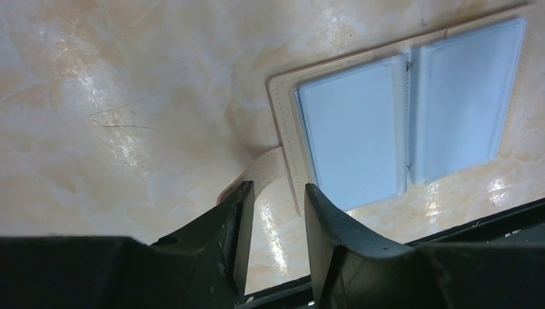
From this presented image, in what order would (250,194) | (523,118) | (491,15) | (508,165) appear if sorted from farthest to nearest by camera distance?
(508,165)
(523,118)
(491,15)
(250,194)

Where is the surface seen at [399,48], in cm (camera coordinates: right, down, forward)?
(6.8, -5.8, 15.3)

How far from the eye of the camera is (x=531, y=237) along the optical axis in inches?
10.92

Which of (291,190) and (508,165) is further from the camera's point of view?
(508,165)

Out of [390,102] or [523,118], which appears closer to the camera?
[390,102]

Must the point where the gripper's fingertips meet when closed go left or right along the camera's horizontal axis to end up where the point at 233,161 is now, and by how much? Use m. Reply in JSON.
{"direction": "left", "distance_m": 0.026}

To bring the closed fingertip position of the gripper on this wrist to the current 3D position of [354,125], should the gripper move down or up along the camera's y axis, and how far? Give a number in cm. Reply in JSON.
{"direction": "up", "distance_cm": 3.6}

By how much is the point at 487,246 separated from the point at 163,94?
14.1cm

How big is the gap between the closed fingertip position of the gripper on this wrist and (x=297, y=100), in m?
0.050

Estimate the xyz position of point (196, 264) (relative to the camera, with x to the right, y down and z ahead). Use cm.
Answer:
(-1.4, 2.0, 4.9)

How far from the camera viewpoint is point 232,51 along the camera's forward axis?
0.448ft

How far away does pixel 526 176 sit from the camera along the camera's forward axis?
232 millimetres

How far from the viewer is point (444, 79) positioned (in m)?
0.162

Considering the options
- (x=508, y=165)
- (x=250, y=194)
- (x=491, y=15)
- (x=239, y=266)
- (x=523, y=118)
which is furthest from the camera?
(x=508, y=165)

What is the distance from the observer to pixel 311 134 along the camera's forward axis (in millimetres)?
163

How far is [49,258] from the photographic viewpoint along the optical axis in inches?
1.26

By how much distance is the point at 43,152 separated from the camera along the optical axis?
0.140m

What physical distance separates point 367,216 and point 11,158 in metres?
0.223

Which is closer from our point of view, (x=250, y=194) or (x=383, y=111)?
(x=250, y=194)

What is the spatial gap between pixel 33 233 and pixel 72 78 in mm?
100

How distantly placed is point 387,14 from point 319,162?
0.089m

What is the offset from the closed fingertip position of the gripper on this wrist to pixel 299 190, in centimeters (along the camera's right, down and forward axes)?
(1.5, 0.4, 3.7)

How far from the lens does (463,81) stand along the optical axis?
0.541 ft

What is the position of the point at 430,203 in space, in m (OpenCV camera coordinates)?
(0.125, 0.040, 0.223)

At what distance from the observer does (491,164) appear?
0.217 metres

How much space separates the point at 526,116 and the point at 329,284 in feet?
0.721

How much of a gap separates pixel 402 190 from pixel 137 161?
0.562ft
